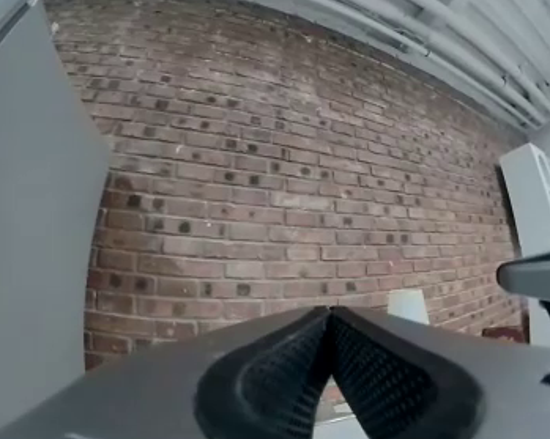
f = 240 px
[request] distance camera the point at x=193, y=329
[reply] ~66.7 cm
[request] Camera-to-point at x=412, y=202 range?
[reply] ~95.2 cm
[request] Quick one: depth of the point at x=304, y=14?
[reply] ~107.3 cm
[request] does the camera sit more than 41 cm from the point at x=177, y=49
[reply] yes
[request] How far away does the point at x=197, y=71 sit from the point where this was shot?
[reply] ~84.0 cm
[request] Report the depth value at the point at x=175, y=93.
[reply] ~80.1 cm
